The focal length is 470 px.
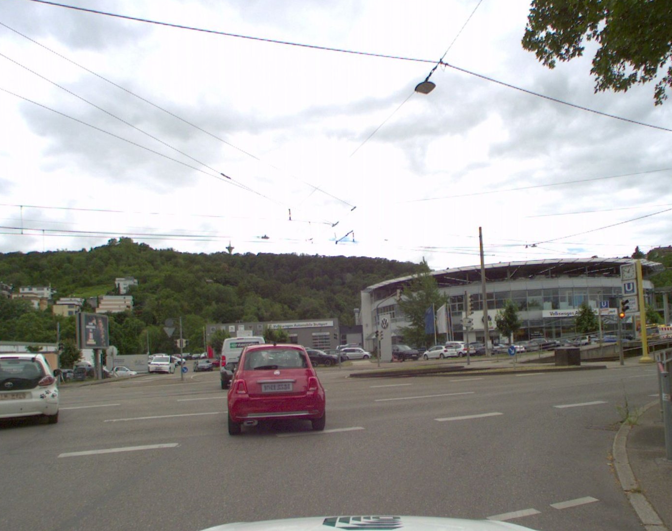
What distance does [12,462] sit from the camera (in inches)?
244

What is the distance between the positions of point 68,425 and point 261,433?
14.6 ft

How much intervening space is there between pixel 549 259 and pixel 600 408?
212 ft

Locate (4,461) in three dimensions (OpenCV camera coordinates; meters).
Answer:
(-4.46, 2.62, 6.30)

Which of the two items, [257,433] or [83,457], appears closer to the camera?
[83,457]

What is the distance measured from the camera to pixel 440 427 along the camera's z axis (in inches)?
303

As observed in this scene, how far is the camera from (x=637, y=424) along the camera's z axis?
709cm

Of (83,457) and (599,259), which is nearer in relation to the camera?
(83,457)

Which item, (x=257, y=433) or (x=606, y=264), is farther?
(x=606, y=264)

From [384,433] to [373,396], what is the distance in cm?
490

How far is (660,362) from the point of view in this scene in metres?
7.15

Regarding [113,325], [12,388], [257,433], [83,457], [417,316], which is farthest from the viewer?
[113,325]

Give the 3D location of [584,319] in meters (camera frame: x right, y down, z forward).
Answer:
(29.87, 6.35, 55.16)

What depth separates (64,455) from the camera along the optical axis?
21.3ft

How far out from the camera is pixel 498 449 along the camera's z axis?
614cm

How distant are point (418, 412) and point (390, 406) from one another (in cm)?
102

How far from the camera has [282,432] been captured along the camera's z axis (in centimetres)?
763

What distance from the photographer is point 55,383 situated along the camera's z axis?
938 centimetres

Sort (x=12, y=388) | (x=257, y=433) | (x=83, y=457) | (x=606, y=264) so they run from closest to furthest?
(x=83, y=457)
(x=257, y=433)
(x=12, y=388)
(x=606, y=264)

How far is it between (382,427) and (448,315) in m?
61.2

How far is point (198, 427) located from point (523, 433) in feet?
18.5

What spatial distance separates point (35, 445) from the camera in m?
7.52

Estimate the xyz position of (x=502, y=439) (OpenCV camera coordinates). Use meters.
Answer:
(2.50, 2.55, 6.67)
